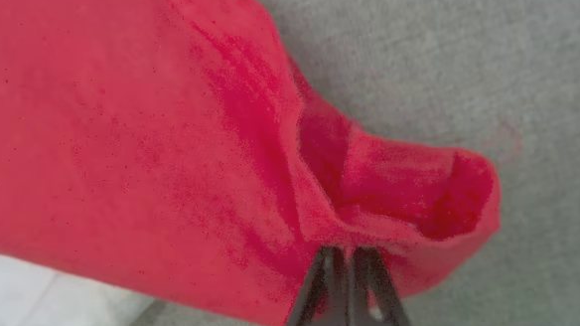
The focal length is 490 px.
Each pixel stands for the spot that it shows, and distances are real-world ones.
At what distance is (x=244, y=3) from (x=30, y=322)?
12.2cm

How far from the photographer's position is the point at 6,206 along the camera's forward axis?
0.160 meters

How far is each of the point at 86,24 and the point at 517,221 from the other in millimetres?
137

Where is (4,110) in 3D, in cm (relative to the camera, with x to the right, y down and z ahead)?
(-9.0, -1.6, 16.5)

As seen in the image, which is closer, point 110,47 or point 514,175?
point 514,175

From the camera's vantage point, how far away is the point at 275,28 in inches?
5.25

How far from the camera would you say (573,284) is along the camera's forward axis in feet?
0.377

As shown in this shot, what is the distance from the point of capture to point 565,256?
11.5 cm

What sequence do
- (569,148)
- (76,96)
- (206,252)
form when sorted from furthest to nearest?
(76,96) → (206,252) → (569,148)

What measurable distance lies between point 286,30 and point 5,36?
0.311ft

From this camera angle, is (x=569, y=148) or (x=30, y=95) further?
(x=30, y=95)

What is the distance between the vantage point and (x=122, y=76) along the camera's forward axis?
153 millimetres

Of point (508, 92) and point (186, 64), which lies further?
point (186, 64)

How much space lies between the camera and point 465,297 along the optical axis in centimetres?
12.3

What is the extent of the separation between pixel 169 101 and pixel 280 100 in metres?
0.036

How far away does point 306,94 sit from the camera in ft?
0.412

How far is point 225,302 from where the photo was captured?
0.136 m

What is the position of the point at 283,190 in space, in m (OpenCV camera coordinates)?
(-0.002, 0.007, 0.133)

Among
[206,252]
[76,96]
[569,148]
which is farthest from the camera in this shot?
[76,96]

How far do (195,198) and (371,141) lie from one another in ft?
0.177

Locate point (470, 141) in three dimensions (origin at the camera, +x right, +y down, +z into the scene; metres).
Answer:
(0.045, -0.006, 0.120)

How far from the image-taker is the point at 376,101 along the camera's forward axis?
0.413 ft

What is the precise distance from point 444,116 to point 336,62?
0.031m
